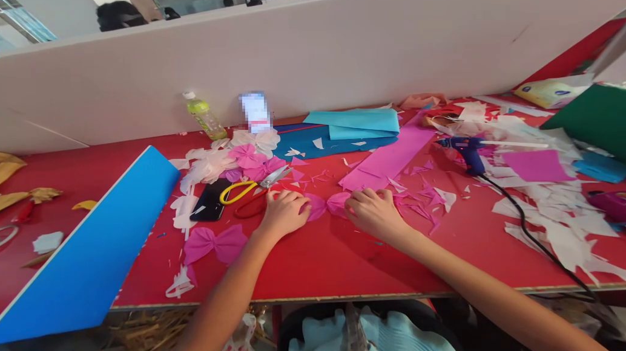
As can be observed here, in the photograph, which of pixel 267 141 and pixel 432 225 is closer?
pixel 432 225

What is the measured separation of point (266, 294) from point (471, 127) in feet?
2.257

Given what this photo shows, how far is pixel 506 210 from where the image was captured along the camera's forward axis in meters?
0.421

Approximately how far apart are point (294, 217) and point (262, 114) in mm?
420

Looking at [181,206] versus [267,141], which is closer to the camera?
[181,206]

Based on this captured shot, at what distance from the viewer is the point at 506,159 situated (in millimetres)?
479

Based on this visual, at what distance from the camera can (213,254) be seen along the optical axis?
36.9 centimetres

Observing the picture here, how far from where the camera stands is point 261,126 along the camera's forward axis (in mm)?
564

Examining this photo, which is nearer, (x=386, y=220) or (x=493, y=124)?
(x=386, y=220)

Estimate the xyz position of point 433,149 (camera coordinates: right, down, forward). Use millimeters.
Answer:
(315, -96, 543)

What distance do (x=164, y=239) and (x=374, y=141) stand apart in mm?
615

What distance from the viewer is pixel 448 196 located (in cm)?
44.1

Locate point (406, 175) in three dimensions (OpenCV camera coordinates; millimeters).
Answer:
(215, -2, 479)

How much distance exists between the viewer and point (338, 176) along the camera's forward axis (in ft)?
1.583

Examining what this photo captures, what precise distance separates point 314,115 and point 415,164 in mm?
353

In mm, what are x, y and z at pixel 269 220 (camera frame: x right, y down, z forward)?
(-80, 108, 348)

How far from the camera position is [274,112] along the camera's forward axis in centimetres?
62.6

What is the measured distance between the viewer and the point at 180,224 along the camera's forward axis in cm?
40.5

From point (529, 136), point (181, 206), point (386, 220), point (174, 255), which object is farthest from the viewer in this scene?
point (529, 136)

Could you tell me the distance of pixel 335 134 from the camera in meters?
0.578

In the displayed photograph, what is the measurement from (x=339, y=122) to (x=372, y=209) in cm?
39.7

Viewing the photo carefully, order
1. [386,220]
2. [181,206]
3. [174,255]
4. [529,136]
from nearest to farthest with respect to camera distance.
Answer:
[386,220] → [174,255] → [181,206] → [529,136]

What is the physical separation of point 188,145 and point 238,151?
0.258m
